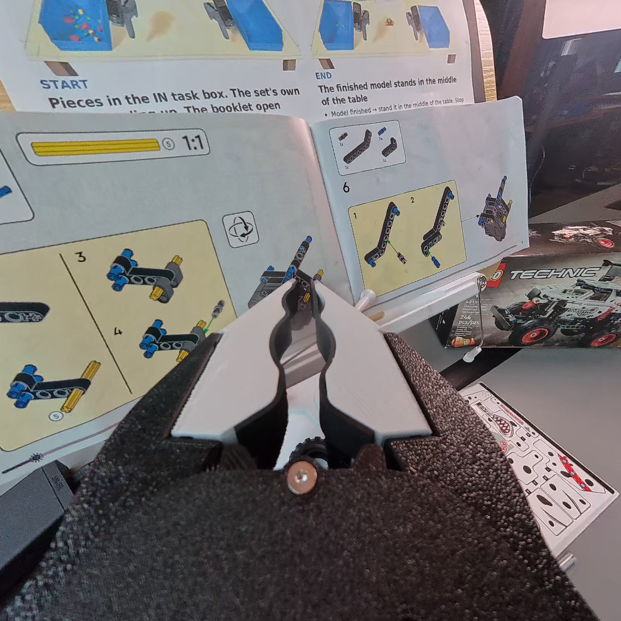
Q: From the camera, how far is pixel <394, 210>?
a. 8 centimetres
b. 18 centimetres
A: b. 18 centimetres
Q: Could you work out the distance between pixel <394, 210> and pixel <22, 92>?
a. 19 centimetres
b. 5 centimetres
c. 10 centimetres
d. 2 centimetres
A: a. 19 centimetres
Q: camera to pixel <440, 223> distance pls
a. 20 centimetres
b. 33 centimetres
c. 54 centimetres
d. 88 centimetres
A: a. 20 centimetres
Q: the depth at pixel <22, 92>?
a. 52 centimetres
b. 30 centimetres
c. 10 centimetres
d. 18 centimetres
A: c. 10 centimetres
